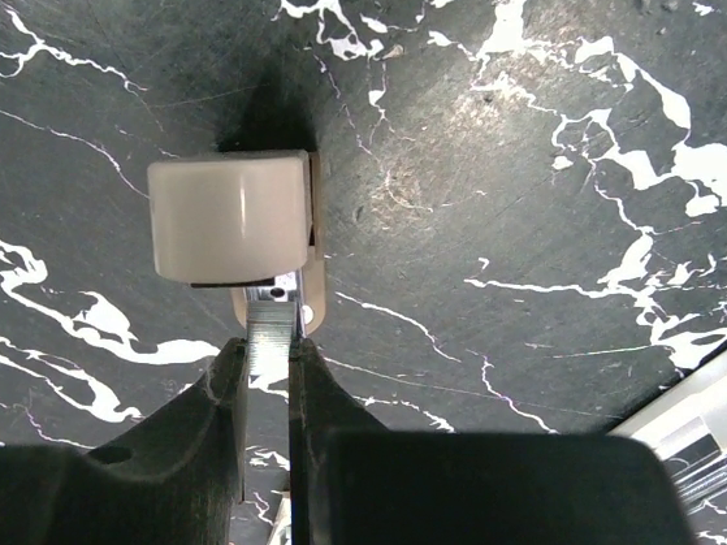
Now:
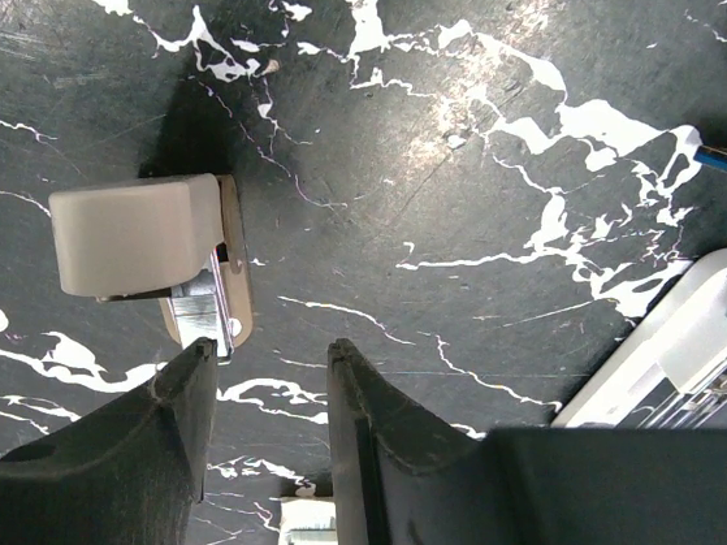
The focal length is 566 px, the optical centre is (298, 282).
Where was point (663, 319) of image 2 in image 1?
[717, 376]
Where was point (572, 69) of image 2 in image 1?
[704, 108]
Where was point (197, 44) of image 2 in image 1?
[322, 14]
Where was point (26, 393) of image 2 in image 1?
[48, 350]
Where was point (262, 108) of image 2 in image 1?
[373, 94]
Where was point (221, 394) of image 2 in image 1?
[251, 382]
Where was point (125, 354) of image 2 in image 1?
[161, 326]
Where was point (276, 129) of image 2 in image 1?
[381, 119]
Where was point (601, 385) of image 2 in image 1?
[636, 430]
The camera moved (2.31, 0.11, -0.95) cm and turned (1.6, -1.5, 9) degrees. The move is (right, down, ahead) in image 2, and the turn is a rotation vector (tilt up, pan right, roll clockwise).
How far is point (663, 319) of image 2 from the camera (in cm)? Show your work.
Match in image 1: (717, 376)
Lens distortion: small
With the camera's turn undone = (717, 376) rotated by (-1.6, 1.5, -9) degrees = (753, 325)
Parallax in x = 753 - 663 = 90 px
Pixels from centre = 753 - 298 = 455 px
Depth = (focal length × move right - pixels from centre × move ahead) / parallax = (566 × 2.31 - 455 × (-0.95)) / 90 = (1307.46 - (-432.25)) / 90 = 1739.71 / 90 = 19.3 cm
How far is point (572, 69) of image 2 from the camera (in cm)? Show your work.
Match in image 1: (704, 108)
Lens distortion: small
With the camera's turn undone = (704, 108) rotated by (-1.6, 1.5, -9) degrees = (691, 59)
Parallax in x = 691 - 572 = 119 px
Pixels from centre = 691 - 298 = 393 px
Depth = (focal length × move right - pixels from centre × move ahead) / parallax = (566 × 2.31 - 393 × (-0.95)) / 119 = (1307.46 - (-373.35)) / 119 = 1680.81 / 119 = 14.1 cm
